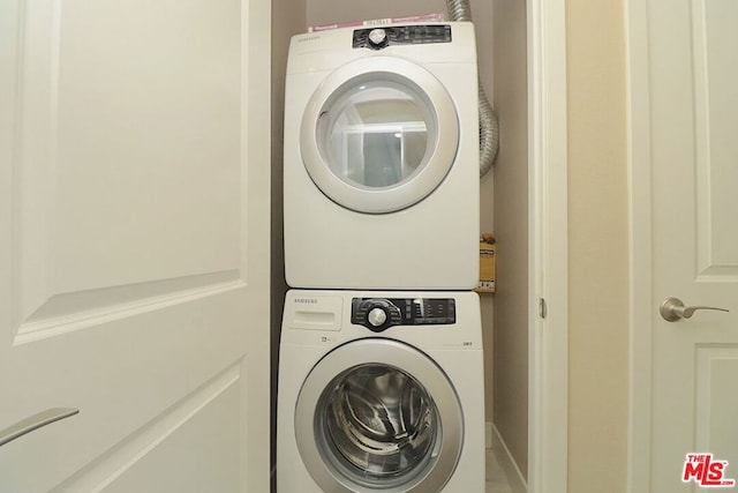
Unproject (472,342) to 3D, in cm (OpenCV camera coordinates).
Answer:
(30, 28, 93)

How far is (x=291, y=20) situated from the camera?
1440mm

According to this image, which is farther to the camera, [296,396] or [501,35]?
[501,35]

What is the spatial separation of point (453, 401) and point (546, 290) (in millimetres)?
402

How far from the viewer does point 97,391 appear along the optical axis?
412mm

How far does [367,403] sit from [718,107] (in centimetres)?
133

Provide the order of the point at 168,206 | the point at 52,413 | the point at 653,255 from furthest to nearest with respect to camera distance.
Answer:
the point at 653,255 → the point at 168,206 → the point at 52,413

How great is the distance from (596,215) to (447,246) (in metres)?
0.40

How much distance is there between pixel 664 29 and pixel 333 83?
92 centimetres

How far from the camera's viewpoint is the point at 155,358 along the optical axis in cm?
50

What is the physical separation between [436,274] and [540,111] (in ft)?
1.76

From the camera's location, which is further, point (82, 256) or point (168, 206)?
point (168, 206)

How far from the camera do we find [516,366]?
3.94ft

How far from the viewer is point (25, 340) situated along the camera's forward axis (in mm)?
337

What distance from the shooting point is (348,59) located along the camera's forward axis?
1.03 m

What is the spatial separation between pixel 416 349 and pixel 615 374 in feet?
1.75

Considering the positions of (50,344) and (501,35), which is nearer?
(50,344)

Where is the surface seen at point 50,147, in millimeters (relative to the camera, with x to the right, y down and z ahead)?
(-369, -115, 371)

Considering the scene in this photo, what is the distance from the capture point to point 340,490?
922 millimetres

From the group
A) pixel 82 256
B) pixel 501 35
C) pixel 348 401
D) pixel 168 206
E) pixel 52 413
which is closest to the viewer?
pixel 52 413

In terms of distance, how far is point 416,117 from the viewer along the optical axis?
3.50 feet

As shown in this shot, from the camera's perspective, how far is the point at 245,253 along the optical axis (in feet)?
2.52

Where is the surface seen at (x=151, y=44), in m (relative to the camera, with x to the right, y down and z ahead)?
(-0.34, -0.32, 0.50)
